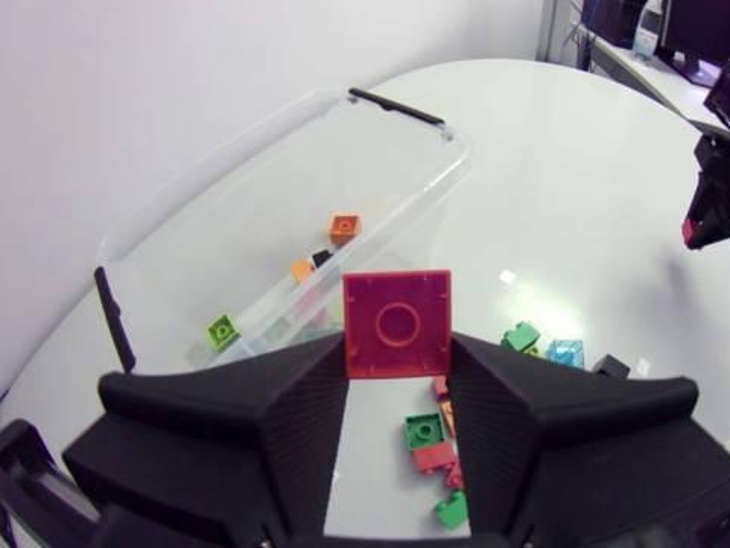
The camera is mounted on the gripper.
Question: the red brick @ (399, 323) how wide
[meters]
Answer: 0.032m

